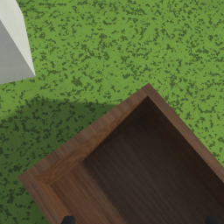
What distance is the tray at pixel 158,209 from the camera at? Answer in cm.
Depth: 20.8 centimeters.
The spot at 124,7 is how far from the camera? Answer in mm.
It's about 278 millimeters away.
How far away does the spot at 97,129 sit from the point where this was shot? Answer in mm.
188 millimeters, roughly.
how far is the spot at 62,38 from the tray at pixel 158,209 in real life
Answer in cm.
About 17.2 centimeters.
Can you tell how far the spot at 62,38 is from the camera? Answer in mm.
Its depth is about 267 millimeters.
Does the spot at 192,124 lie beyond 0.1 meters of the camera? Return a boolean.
True
